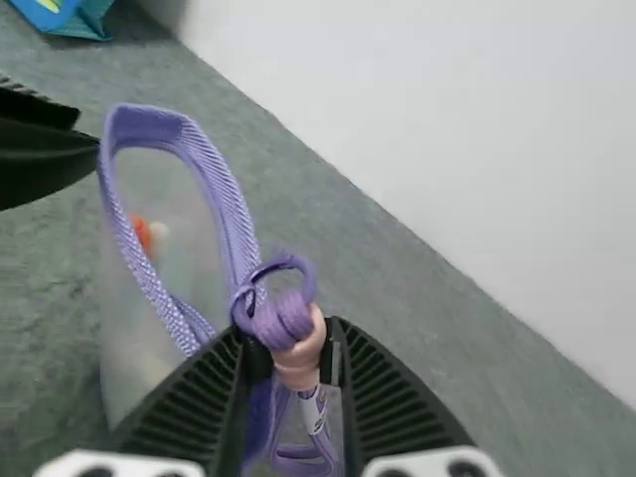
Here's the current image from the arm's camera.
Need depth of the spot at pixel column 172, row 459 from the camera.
Maybe 7.5 cm.
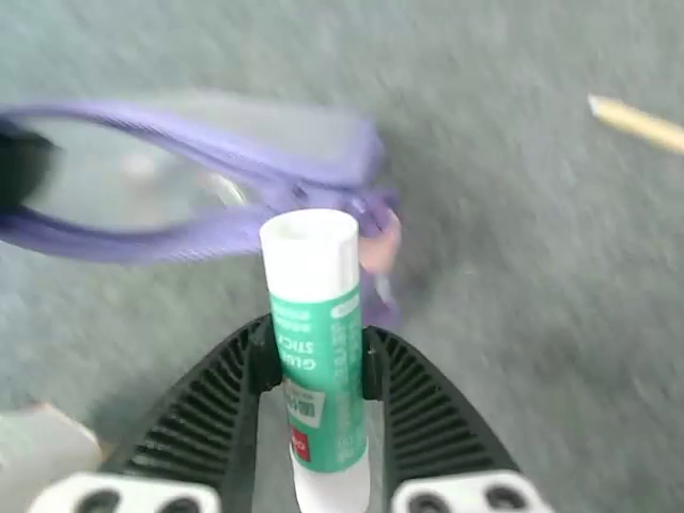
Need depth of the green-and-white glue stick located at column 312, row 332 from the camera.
Maybe 11.3 cm.
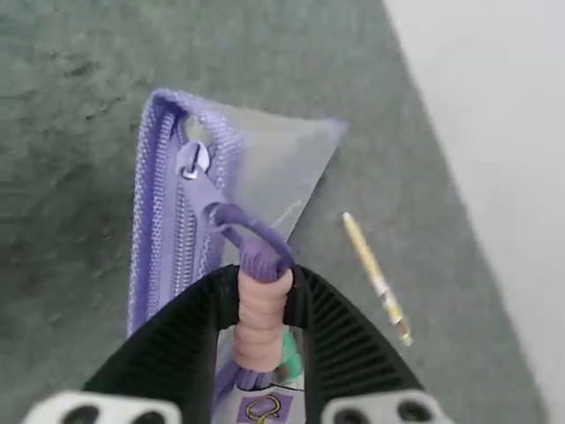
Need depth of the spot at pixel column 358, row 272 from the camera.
Maybe 36.9 cm.
